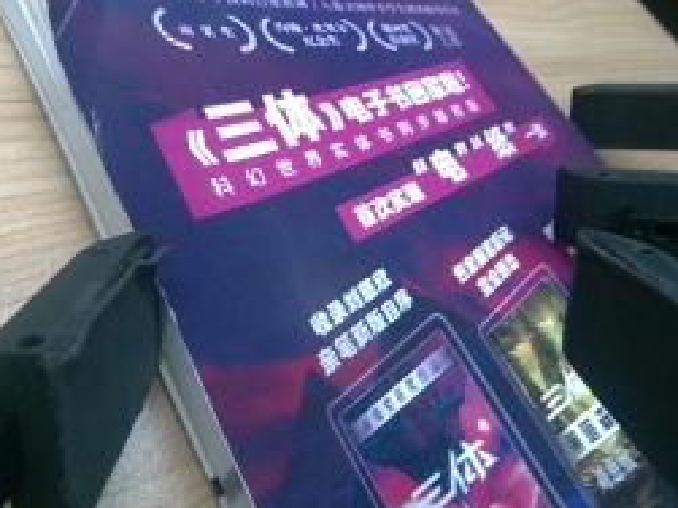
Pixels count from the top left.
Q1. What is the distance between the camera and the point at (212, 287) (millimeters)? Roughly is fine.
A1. around 108mm

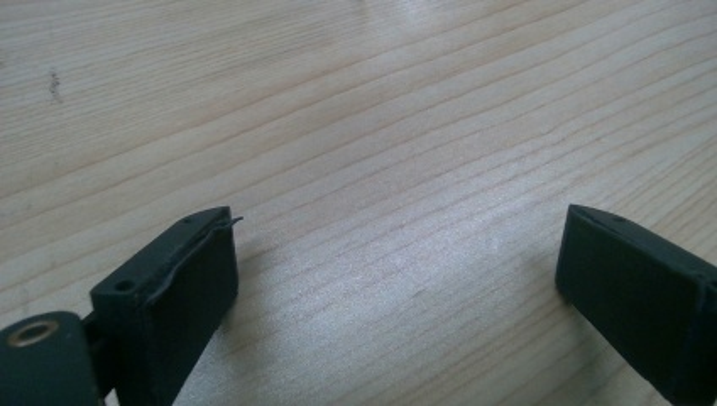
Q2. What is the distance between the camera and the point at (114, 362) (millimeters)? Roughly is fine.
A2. around 58mm

